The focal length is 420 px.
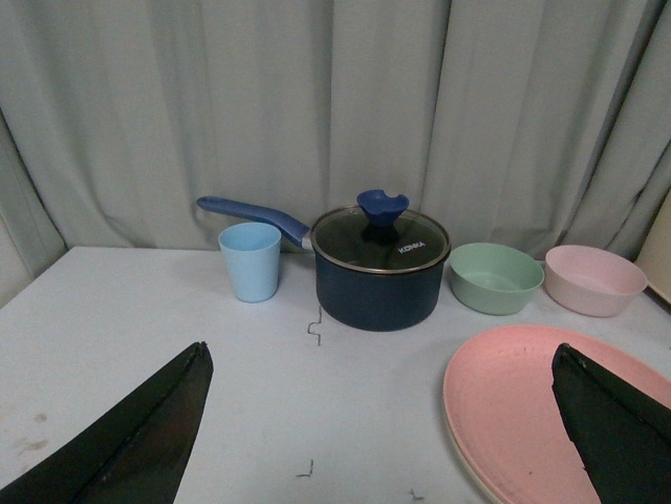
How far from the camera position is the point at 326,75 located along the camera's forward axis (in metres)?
0.496

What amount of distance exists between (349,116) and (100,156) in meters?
0.340

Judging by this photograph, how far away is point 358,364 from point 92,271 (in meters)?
0.419

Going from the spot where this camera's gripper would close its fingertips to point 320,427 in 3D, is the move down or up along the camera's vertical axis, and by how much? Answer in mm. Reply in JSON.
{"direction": "down", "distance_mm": 134}

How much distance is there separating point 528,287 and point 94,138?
607 mm

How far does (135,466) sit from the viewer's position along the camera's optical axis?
7.0 centimetres

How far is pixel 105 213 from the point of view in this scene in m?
0.618

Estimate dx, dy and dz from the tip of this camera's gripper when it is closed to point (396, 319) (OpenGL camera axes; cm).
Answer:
(6.4, -5.1, -39.1)

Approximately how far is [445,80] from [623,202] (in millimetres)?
315

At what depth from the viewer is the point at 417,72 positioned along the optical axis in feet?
1.595

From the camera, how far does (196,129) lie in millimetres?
538

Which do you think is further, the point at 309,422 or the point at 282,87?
the point at 282,87

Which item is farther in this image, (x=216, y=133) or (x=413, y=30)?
(x=216, y=133)

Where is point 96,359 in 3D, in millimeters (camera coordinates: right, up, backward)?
(-262, -111, -457)

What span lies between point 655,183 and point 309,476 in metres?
0.576

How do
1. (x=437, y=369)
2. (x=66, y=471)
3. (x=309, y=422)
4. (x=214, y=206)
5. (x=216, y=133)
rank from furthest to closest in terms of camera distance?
(x=214, y=206) → (x=216, y=133) → (x=437, y=369) → (x=309, y=422) → (x=66, y=471)

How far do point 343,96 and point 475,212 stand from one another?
24.8 cm

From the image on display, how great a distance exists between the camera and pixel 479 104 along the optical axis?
49.7 cm

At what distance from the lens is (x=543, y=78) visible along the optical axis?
1.621 ft

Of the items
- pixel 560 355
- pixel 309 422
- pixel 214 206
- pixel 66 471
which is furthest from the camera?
pixel 214 206

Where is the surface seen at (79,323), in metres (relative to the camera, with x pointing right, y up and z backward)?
(-0.313, -0.080, -0.508)

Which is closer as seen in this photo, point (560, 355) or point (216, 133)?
point (560, 355)

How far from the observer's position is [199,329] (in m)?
0.503

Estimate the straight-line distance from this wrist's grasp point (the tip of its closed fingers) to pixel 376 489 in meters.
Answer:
0.284

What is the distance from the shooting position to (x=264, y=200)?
587mm

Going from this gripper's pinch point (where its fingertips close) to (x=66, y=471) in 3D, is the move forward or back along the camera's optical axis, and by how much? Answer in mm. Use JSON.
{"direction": "back", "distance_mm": 40}

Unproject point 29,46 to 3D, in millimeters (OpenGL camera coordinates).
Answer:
(-344, 238, -467)
